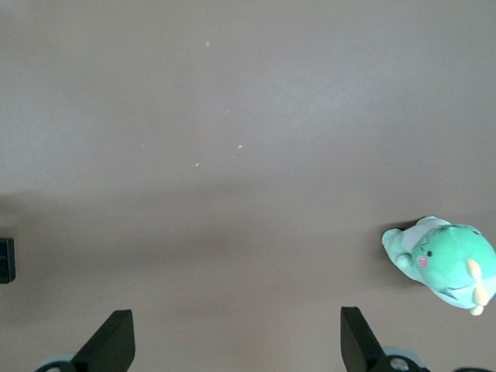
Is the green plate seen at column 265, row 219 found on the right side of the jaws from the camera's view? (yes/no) I can't spot any green plate.
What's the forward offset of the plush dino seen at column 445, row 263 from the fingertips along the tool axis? 283 mm
